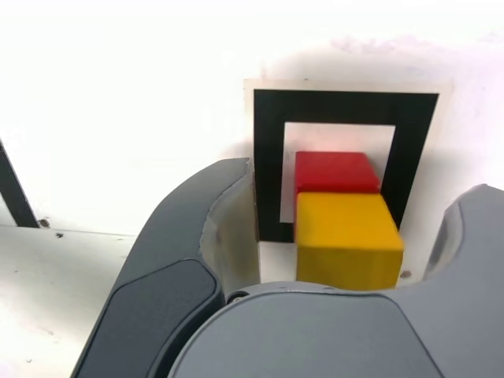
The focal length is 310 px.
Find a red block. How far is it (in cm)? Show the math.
Position in the image: (335, 172)
Edge pixels: (295, 177), (371, 168)
Apparent size = √((371 - 295)² + (177 - 168)²) = 77 px
Physical size ≈ 4.1 cm
Depth = focal length · physical size / apparent size = 310 · 4.1 / 77 = 16.5 cm
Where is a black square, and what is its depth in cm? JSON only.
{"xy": [408, 112], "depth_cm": 16.6}
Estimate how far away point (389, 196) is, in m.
0.19
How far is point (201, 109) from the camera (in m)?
0.18
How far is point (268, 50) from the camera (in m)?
0.16
